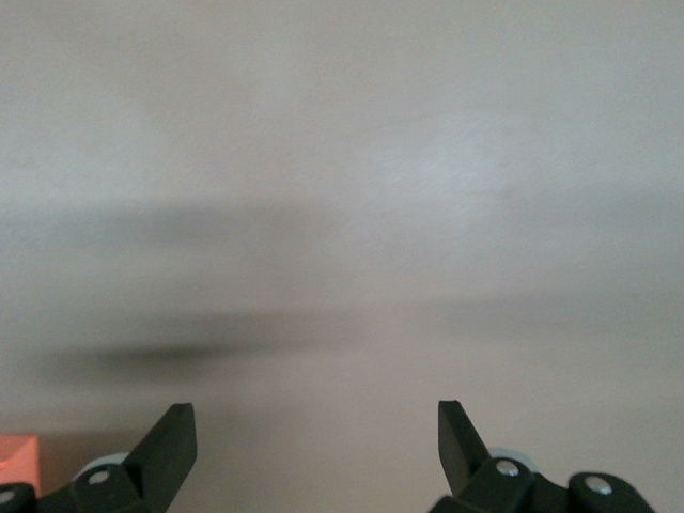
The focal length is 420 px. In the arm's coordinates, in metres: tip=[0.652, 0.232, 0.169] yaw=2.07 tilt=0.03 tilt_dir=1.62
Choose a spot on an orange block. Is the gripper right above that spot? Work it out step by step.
Orange block: at (19, 467)
Where the gripper would land: (323, 306)
Gap right in the picture ~ -0.241 m
Gap up in the picture ~ -0.120 m
Picture right, in the arm's axes = (cos(yaw), sin(yaw)) = (cos(2.07), sin(2.07)) = (-0.479, 0.878)
Picture up, in the arm's axes = (-sin(yaw), cos(yaw)) = (-0.878, -0.479)
Move = gap right * picture right + gap up * picture up = -0.241 * (-0.479, 0.878) + (-0.120) * (-0.878, -0.479) = (0.221, -0.154) m
Goal = tip + move = (0.652, 0.232) + (0.221, -0.154) = (0.873, 0.078) m
Length of the move = sqrt(0.221**2 + (-0.154)**2) = 0.269 m
Lined up (within 0.02 m)? 0.269 >= 0.02, so no
